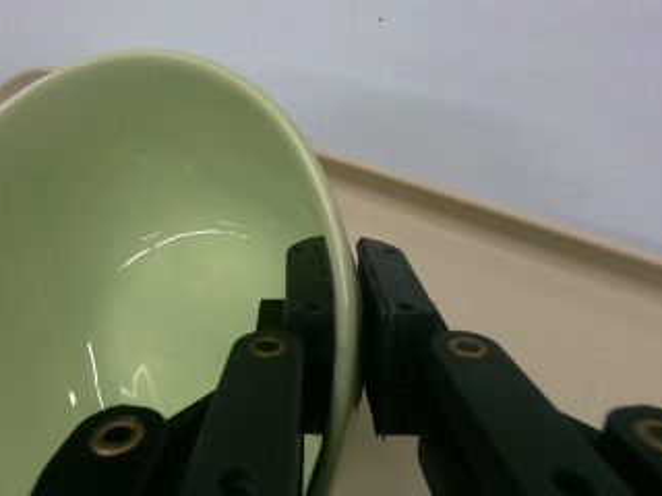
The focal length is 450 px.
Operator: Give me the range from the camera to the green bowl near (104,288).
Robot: About 124 mm
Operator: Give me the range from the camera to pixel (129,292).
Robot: About 127 mm
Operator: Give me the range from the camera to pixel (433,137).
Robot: About 168 mm
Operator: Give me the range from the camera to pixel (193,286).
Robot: About 127 mm
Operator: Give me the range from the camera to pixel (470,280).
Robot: About 146 mm
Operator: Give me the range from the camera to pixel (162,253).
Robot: About 126 mm
